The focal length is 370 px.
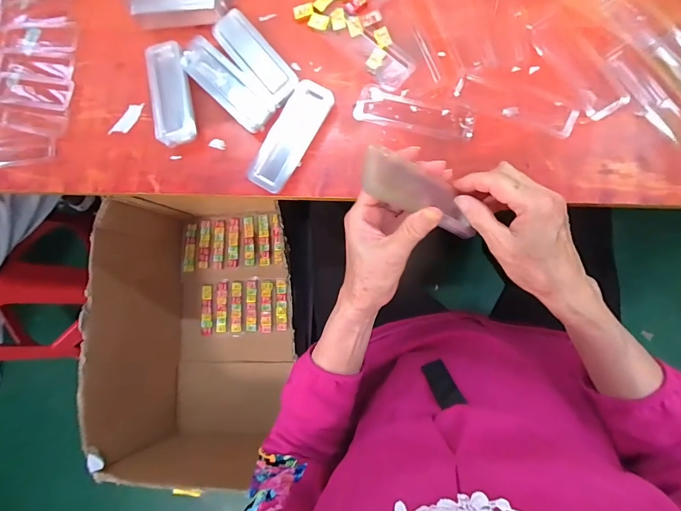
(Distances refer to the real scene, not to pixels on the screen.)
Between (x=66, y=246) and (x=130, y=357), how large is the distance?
945mm

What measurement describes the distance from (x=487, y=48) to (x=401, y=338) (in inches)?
14.66

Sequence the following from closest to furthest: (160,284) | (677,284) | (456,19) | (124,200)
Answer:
(456,19)
(124,200)
(160,284)
(677,284)

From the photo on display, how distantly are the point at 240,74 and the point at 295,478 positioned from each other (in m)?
0.48

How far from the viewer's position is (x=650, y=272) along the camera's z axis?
38.77 inches

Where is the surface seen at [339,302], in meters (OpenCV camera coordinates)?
(-0.001, 0.047, 0.378)

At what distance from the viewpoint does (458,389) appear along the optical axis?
367mm

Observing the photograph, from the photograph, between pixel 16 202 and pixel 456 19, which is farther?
pixel 16 202

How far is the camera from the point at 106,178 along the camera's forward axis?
0.53 m

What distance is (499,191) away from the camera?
1.068 ft

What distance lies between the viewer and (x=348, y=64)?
47.0 cm

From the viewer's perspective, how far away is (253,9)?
0.51 m

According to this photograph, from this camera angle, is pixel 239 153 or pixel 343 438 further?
pixel 239 153

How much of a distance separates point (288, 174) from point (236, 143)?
96 millimetres

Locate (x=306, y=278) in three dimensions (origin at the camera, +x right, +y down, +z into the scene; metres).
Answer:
(-0.070, 0.048, 0.769)

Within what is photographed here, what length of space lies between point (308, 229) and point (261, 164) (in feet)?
0.93

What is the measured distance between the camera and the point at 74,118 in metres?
0.55

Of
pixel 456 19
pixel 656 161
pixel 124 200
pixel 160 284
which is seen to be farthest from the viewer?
pixel 160 284

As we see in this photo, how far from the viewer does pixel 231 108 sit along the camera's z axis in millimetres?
481

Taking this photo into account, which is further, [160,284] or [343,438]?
[160,284]

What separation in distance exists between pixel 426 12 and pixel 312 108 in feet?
0.58

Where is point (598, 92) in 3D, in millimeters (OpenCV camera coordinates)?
(281, -178, 408)

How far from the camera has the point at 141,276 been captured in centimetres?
82.1
